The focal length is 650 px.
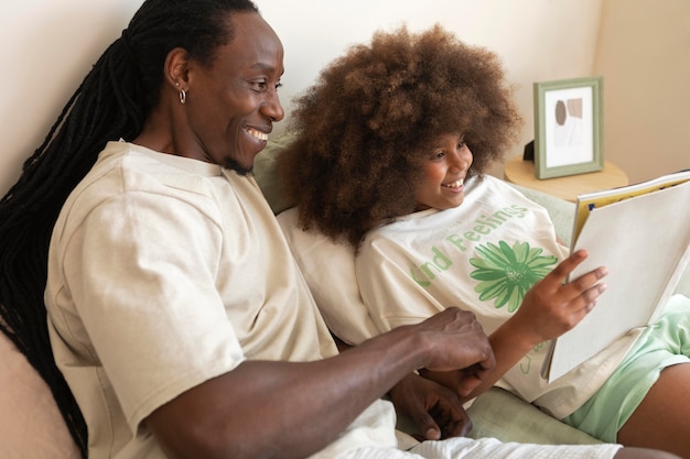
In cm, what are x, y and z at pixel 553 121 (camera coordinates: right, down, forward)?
(73, -38, 226)

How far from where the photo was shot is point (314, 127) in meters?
1.38

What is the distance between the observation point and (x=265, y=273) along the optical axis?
46.5 inches

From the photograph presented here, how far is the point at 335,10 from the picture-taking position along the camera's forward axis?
1.73 meters

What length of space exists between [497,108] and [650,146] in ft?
5.16

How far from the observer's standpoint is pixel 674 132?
2.62 meters

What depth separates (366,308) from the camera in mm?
1357

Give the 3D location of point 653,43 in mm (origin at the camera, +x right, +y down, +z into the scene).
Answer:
(1230, -744, 2596)

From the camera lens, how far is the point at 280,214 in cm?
148

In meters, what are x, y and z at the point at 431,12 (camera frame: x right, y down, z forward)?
(0.27, -0.67, 2.00)

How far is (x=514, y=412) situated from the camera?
1297 mm

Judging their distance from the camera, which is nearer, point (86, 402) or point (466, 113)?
point (86, 402)

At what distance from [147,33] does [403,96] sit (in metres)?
0.50

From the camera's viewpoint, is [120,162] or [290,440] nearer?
[290,440]

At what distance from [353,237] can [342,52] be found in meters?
0.62

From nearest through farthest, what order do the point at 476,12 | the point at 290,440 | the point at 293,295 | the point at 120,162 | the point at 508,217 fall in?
the point at 290,440 → the point at 120,162 → the point at 293,295 → the point at 508,217 → the point at 476,12

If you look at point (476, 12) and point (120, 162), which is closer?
point (120, 162)

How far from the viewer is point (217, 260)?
1.02m

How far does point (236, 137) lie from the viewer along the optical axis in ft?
3.98

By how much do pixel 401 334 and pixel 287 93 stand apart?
85cm

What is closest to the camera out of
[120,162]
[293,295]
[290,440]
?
[290,440]

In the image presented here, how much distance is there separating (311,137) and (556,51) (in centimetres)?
155

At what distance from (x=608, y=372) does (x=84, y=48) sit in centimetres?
119
